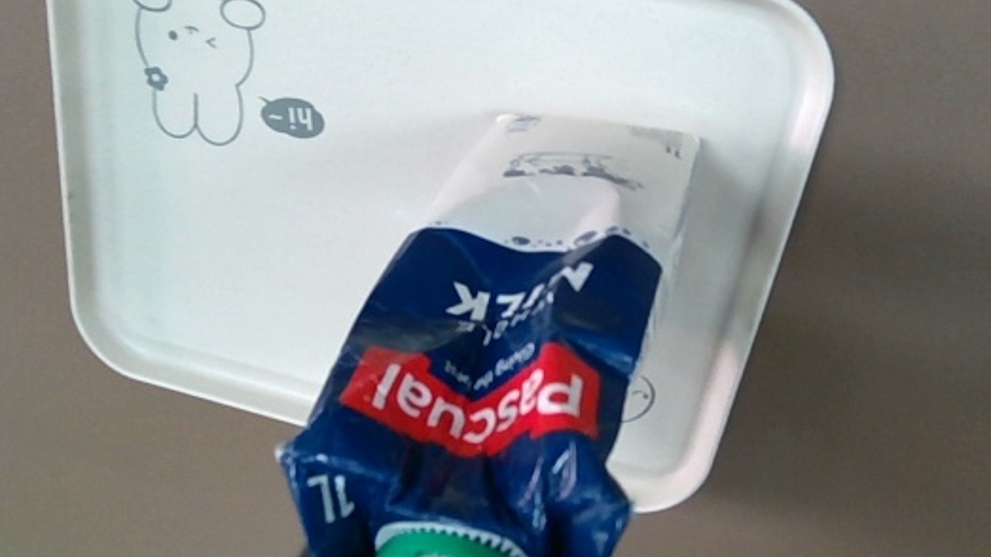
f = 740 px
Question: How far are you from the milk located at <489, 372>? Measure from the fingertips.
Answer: Approx. 5.0 centimetres

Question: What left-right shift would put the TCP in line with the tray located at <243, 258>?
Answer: 11.1 centimetres to the left

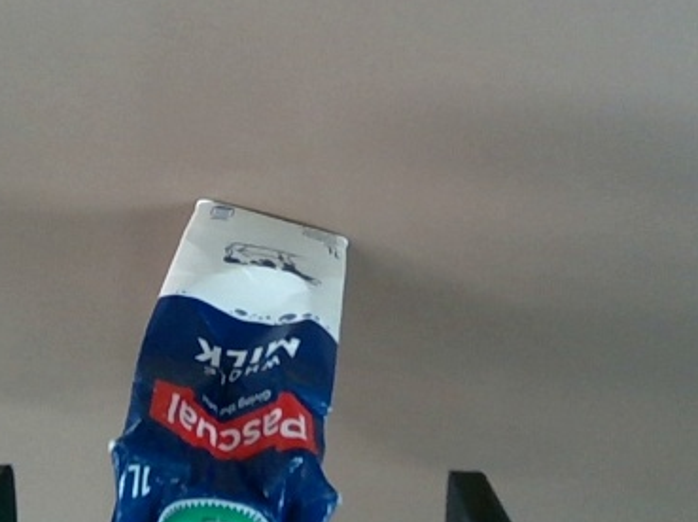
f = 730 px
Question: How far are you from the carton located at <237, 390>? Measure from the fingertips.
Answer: Approx. 5.8 centimetres

